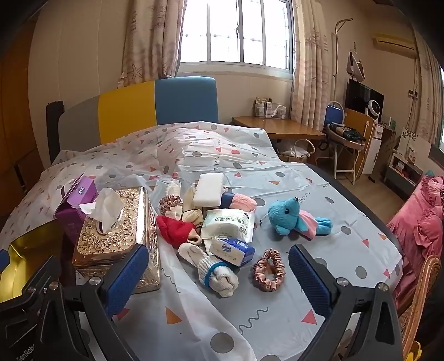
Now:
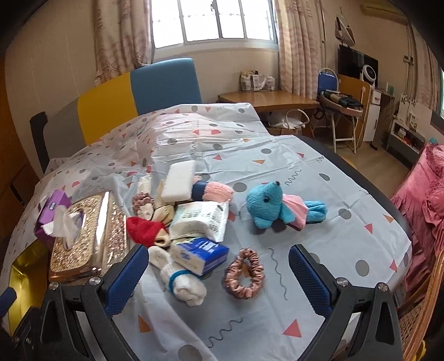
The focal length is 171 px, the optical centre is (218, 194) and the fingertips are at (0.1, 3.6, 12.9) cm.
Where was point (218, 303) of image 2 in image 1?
[246, 295]
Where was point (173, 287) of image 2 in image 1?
[210, 277]
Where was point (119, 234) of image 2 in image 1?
[154, 228]
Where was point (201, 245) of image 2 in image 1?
[237, 242]
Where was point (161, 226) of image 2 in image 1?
[192, 226]
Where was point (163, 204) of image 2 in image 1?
[192, 208]
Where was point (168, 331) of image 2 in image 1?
[201, 320]
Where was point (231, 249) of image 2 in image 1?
[256, 250]
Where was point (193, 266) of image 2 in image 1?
[232, 258]
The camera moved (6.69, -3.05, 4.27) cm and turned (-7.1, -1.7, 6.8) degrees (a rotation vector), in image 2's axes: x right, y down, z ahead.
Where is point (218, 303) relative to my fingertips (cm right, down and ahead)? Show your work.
Match in image 1: (246, 295)
Lens distortion: too large to triangulate
Depth by eye ~ 20.0 cm
Right of the camera ~ 0.0 cm
Down from the camera ~ 15.1 cm
Offset = (right, down, depth) - fingertips = (0.0, 15.1, 20.0) - (0.1, 3.6, 12.9) = (-0.1, 11.5, 7.1) cm
Would the fingertips close on that exact spot? no
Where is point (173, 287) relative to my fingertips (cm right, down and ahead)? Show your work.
Match in image 1: (210, 277)
Lens distortion: too large to triangulate
Depth by eye ~ 19.4 cm
Right of the camera ~ -5.9 cm
Down from the camera ~ 12.2 cm
Offset = (right, down, depth) - fingertips = (-5.9, 12.2, 19.4) - (0.1, 3.6, 12.9) = (-6.0, 8.6, 6.5) cm
Would the fingertips close on that exact spot? no
